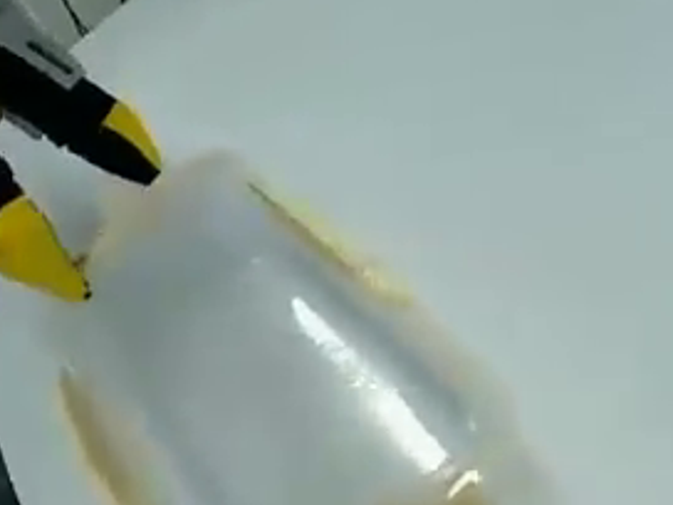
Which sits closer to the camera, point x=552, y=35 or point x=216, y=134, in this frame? point x=552, y=35
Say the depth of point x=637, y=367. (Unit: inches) 7.2 inches
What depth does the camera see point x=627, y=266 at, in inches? 8.2 inches
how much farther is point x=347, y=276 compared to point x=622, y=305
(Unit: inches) 2.1 inches
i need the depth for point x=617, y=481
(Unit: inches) 6.4 inches
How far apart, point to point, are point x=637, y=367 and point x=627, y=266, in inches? 1.9 inches
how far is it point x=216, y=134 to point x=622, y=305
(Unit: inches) 10.7 inches
